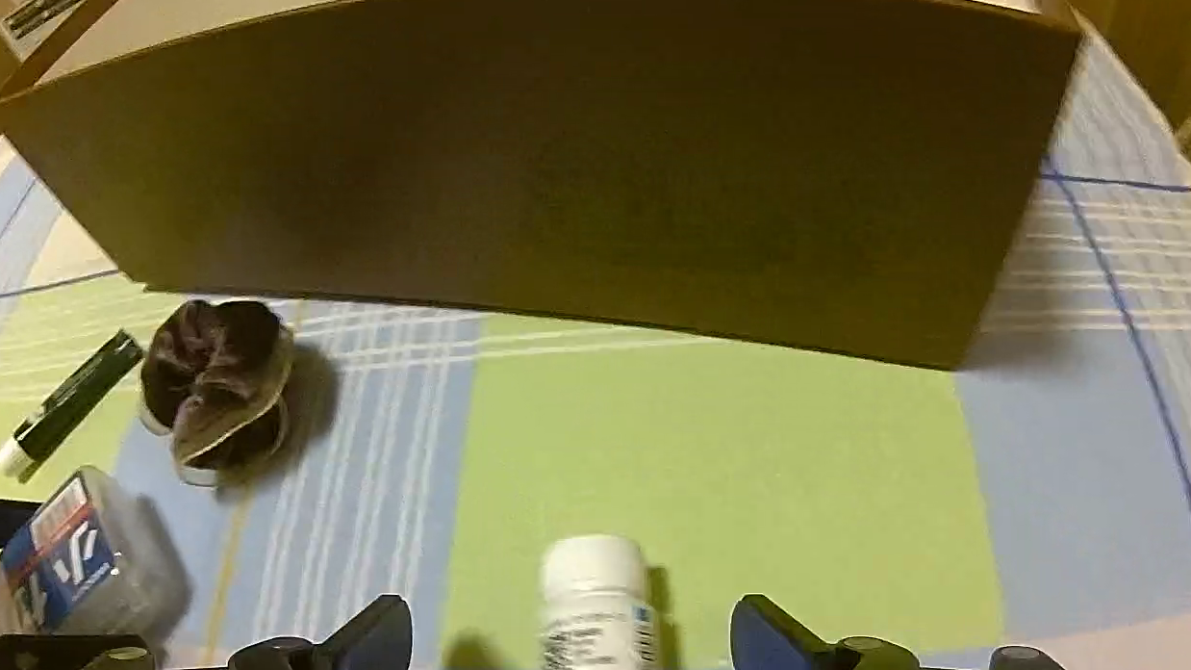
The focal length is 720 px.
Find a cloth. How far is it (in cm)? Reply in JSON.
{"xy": [215, 375], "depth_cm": 20.2}
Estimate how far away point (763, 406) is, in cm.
20.0
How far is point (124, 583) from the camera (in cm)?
18.3
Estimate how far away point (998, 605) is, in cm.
15.7
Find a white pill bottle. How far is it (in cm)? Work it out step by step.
Location: (600, 646)
Edges: (540, 643), (663, 643)
Size in pixels = 663 - 540 = 123 px
Real size: about 2.5 cm
Distance = focal length * real size / size in pixels = 720 * 2.5 / 123 = 14.6 cm
